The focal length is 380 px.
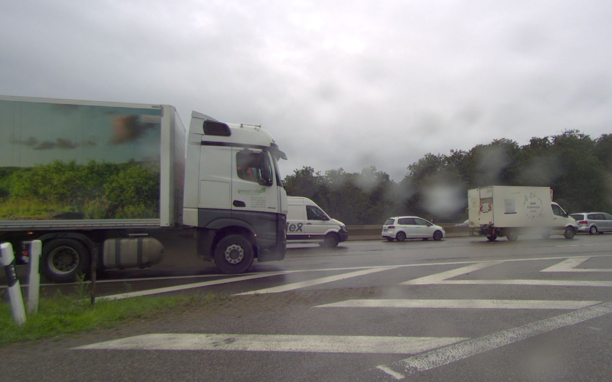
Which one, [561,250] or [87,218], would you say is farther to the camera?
[561,250]

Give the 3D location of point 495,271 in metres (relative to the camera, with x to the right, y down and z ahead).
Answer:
(4.23, 1.72, 8.17)

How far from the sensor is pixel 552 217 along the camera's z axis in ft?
73.2

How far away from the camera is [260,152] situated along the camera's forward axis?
32.5 ft

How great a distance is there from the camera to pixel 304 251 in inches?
745

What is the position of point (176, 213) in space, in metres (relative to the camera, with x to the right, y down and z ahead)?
(-3.10, 0.52, 9.30)

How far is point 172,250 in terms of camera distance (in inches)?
365

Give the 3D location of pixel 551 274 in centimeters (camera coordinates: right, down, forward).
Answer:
(515, 168, 761)

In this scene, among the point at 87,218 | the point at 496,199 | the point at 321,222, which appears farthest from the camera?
the point at 496,199

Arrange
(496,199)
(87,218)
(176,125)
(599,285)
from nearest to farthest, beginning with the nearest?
(599,285) → (87,218) → (176,125) → (496,199)

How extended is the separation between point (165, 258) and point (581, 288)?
28.6 feet

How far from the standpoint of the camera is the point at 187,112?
31.5ft

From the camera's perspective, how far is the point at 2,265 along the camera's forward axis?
475 cm

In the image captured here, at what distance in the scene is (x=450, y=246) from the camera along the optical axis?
15.2 meters

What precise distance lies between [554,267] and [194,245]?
8669 mm

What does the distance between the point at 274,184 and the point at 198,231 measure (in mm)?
2301

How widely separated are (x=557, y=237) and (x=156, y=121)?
76.8 ft

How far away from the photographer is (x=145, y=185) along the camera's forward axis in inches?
363

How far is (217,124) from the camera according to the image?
31.9ft

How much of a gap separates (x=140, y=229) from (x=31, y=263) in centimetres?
582

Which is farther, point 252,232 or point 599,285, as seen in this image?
point 252,232

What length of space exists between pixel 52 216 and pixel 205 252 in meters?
3.33

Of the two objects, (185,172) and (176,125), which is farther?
(176,125)
